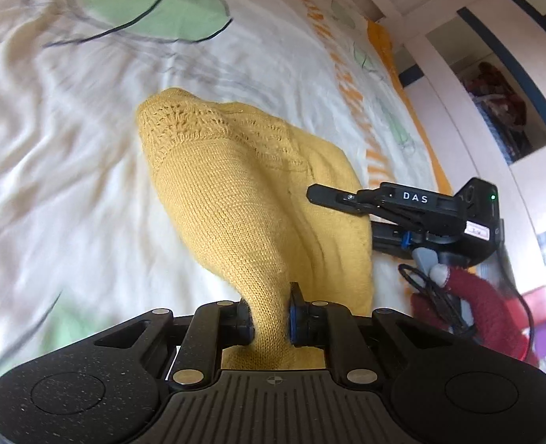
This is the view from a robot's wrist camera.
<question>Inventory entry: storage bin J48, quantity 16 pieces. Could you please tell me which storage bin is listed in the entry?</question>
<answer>Bin J48</answer>
<question>Pixel (43,156) and pixel (114,351): which one is nearer to the camera? Answer in a sentence.</question>
<answer>That's pixel (114,351).</answer>
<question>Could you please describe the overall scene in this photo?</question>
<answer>A mustard-yellow piece of fabric hangs in a bunch from a black gripper above a pale cloth printed with green and orange designs. On the right, another black gripper-like device with a cable is visible, along with something dark red near it.</answer>
<question>Pixel (186,140) to the white printed bedsheet @ (60,164), how far? Answer in a sentence.</question>
<answer>I get 3.0 inches.</answer>
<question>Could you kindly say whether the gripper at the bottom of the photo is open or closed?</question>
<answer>The gripper is closed on the fabric.</answer>
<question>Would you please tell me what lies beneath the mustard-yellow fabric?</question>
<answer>A white cloth with green and orange printed designs lies beneath it.</answer>
